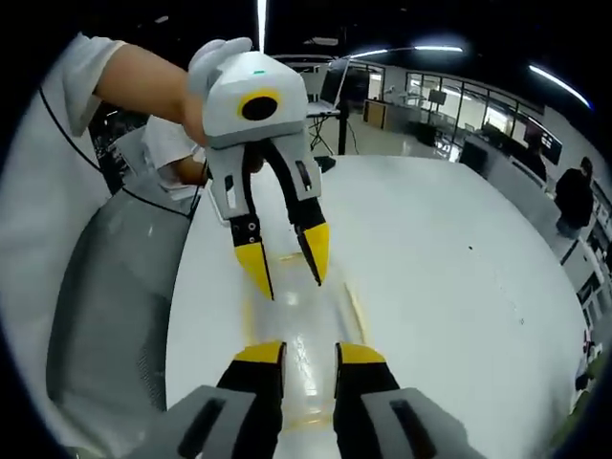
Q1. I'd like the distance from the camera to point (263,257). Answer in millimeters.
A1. approx. 151 mm

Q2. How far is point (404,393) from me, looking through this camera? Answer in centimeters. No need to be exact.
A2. approx. 5 cm

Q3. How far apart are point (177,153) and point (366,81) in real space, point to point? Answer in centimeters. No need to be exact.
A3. approx. 552 cm

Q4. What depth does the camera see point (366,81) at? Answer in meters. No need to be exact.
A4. approx. 3.87 m

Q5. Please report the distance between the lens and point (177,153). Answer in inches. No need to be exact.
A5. approx. 24 in

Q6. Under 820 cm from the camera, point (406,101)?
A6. yes

